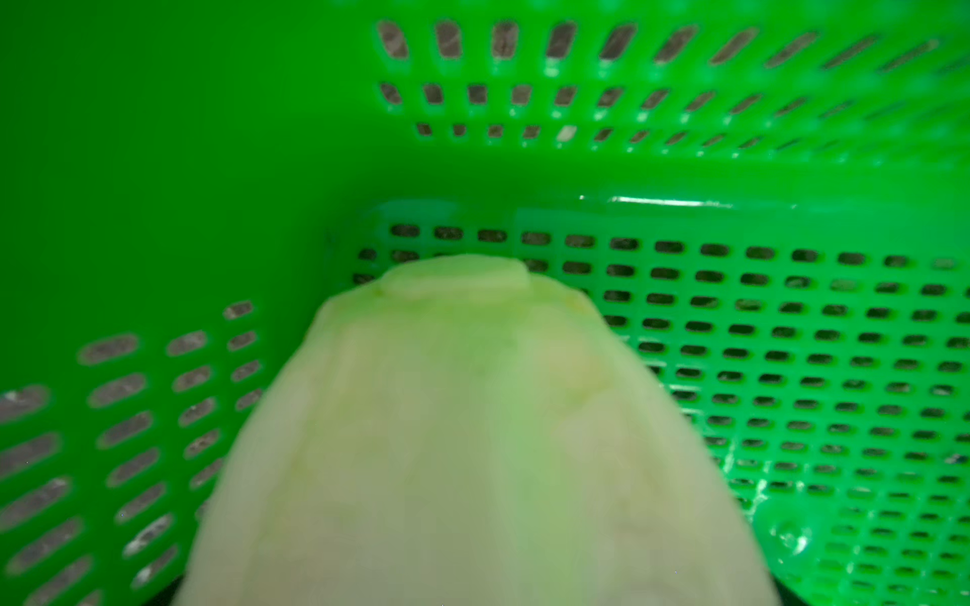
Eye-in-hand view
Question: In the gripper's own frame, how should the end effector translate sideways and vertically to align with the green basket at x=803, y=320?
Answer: Right: 92 mm; up: 42 mm.

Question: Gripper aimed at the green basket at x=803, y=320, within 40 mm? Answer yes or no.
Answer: no

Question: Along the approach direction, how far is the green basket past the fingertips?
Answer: Approximately 18 mm.

